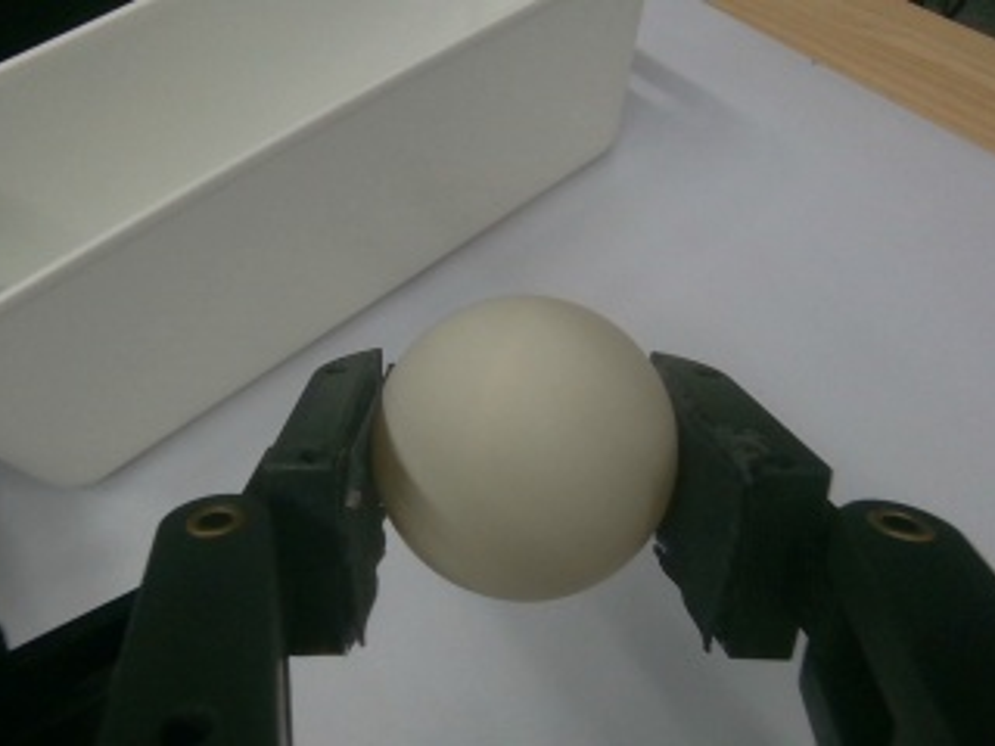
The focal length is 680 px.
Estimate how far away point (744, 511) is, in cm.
7.1
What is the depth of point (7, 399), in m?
0.182
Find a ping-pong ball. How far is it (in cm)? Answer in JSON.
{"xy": [523, 458], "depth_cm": 7.7}
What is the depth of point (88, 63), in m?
0.224
